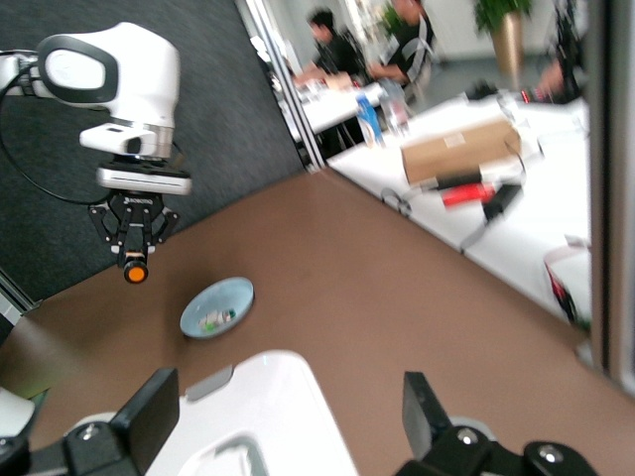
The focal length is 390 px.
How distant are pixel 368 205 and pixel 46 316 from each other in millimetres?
1101

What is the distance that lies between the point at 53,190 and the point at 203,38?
28.88 inches

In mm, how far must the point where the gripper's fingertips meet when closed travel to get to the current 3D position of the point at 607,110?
342

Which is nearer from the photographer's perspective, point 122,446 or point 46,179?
point 122,446

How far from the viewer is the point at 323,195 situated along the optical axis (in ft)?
4.087

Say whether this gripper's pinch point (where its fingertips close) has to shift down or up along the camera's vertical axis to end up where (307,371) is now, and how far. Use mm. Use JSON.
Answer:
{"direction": "down", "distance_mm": 92}

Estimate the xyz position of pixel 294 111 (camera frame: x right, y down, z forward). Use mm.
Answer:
(-95, -469, 1402)

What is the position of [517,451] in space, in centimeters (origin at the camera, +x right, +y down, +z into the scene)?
(21.5, 23.2, 41.5)

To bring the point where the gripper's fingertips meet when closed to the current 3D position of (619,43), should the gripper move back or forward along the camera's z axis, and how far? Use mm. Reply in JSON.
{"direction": "forward", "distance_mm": 128}

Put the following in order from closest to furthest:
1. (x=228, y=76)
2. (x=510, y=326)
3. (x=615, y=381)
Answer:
(x=615, y=381) < (x=510, y=326) < (x=228, y=76)

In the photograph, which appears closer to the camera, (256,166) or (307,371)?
(307,371)

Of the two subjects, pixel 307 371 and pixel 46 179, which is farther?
pixel 46 179

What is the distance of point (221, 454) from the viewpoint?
1.268 ft

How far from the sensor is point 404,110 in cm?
144.8

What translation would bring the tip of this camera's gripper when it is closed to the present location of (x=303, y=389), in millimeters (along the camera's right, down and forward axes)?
(-8, 104, 255)

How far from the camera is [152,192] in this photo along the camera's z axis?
22.35 inches

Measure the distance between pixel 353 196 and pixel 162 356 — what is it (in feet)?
2.205

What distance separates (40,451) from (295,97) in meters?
1.398

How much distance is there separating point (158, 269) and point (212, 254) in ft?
0.675

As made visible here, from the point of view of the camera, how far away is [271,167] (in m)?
1.500

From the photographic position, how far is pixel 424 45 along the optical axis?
9.126 ft

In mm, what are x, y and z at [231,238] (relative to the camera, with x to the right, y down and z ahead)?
(-282, -4, 1225)

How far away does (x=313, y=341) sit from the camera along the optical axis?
0.702 metres

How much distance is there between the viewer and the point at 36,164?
4.137 feet

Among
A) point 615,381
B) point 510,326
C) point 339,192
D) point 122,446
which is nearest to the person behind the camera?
point 122,446

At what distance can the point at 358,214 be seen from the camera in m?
1.048

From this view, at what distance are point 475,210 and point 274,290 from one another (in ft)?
1.624
